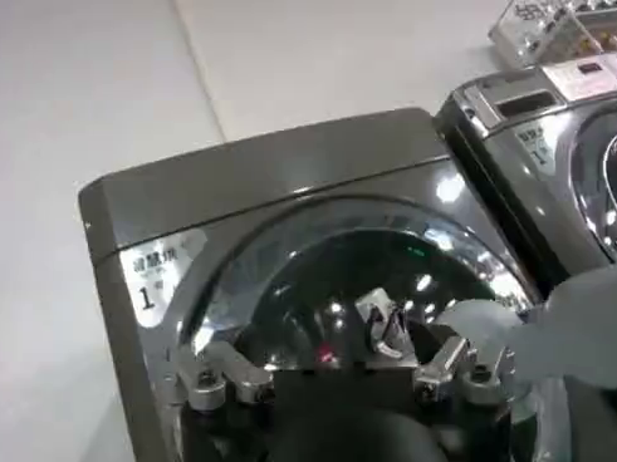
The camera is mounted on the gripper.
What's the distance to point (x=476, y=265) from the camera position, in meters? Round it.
0.65 meters
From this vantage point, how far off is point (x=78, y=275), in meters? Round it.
1.47 meters
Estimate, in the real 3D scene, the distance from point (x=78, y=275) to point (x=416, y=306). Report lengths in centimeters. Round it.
128 centimeters
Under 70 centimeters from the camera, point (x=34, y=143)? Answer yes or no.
No
